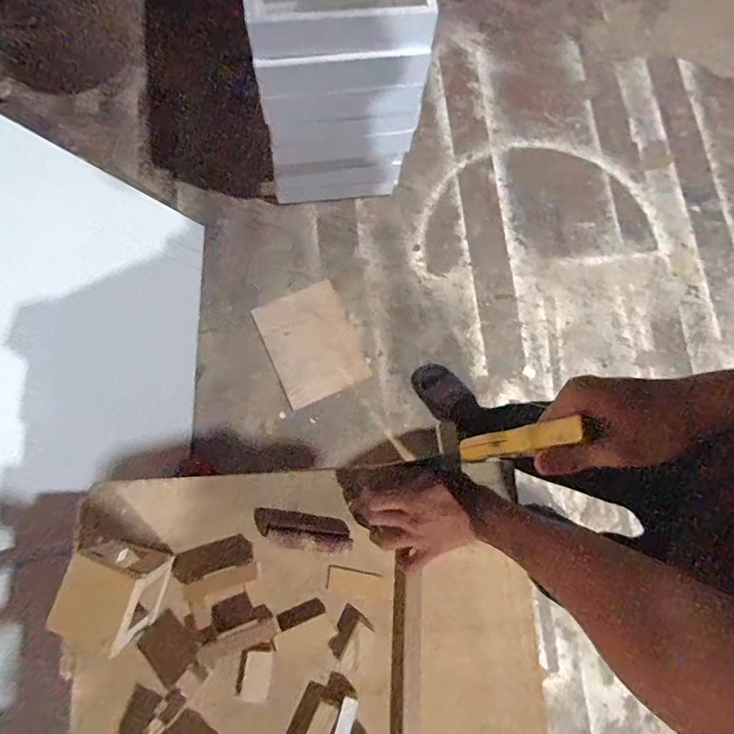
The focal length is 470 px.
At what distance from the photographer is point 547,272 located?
1428mm

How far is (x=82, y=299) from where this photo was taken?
113.6 centimetres

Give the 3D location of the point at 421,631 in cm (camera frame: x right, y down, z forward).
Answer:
(6.3, 30.6, 54.9)

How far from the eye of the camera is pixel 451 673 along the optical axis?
21.24 inches

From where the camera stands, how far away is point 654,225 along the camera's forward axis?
1.451 m

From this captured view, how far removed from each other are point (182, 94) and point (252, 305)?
2.541ft

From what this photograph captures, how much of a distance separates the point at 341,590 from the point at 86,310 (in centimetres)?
95.9

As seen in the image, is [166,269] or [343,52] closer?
[343,52]

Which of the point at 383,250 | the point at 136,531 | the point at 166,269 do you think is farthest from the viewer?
the point at 383,250

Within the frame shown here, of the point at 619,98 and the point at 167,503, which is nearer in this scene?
the point at 167,503

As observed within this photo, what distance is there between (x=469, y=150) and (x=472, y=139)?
0.037 metres

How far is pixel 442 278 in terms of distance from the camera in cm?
141.0

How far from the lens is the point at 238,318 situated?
1.360 metres

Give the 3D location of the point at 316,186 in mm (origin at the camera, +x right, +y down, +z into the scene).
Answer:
(-149, -530, 1388)

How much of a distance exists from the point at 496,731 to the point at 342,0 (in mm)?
1747

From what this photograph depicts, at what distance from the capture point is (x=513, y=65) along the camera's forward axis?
1594 mm

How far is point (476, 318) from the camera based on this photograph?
139.7cm

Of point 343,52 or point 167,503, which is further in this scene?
point 343,52

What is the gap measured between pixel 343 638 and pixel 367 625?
1.19 inches

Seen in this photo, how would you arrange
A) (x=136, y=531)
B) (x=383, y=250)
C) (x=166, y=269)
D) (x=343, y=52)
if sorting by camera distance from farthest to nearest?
(x=383, y=250)
(x=166, y=269)
(x=343, y=52)
(x=136, y=531)

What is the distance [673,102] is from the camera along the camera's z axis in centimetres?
155.9

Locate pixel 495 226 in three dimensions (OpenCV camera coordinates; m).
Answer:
(0.392, -0.428, 1.445)

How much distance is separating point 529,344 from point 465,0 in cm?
123.4
